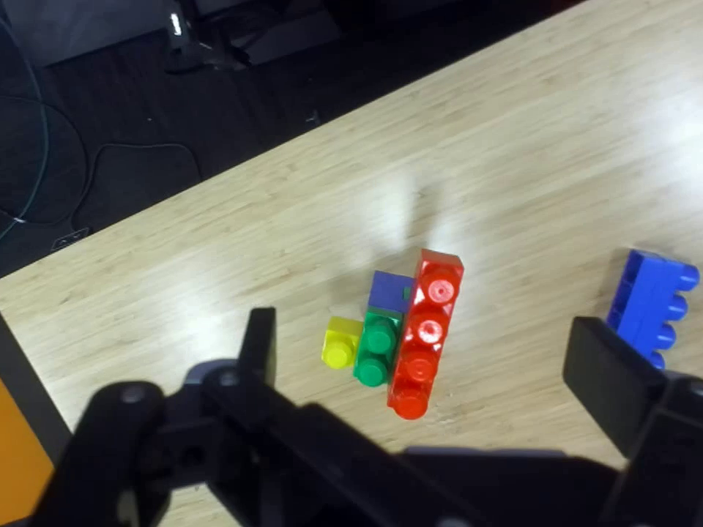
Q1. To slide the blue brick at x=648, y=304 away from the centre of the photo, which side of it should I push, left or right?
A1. Left.

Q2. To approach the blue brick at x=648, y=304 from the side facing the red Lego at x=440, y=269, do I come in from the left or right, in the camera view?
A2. Left.

